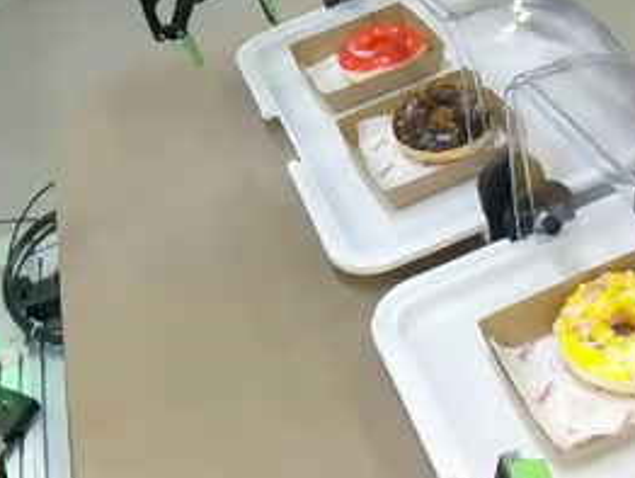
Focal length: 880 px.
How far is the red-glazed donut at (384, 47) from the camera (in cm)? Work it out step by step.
True span ≈ 9.0 cm
Opposite edges: (342, 48), (425, 48)
Apparent span = 425 - 342 = 83 px
Distance from the camera = focal length * true span / apparent span = 880 * 9.0 / 83 = 95.4 cm
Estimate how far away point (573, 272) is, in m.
0.614
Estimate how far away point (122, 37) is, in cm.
330.6
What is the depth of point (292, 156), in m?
0.879
